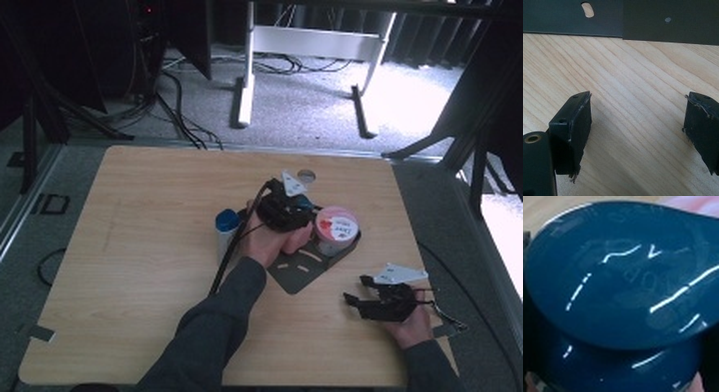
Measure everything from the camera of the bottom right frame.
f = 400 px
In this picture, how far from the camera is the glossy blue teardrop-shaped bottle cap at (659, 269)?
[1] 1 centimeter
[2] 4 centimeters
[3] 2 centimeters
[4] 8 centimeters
[4]
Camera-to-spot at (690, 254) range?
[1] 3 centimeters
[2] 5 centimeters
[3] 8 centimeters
[3]
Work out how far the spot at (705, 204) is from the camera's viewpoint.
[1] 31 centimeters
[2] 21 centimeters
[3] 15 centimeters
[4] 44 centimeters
[2]
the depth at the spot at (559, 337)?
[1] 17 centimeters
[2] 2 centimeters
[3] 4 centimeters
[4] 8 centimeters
[4]
